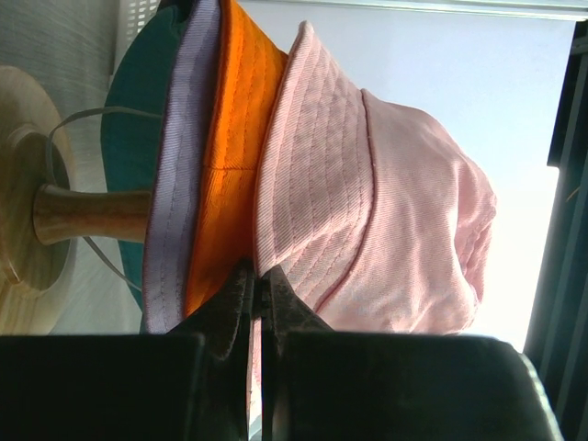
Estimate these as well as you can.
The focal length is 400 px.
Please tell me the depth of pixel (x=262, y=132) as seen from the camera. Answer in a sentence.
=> Pixel (x=262, y=132) sits about 13.8 cm away.
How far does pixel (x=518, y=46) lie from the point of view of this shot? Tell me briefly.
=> About 90.1 cm.
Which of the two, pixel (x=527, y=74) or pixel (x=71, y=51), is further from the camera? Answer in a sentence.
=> Pixel (x=527, y=74) is further away.
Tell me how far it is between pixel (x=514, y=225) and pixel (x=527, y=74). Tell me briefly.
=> 34.9 cm
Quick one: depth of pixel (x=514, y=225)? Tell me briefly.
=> 101.7 cm from the camera.
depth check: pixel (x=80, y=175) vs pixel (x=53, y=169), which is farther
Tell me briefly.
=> Looks like pixel (x=80, y=175).
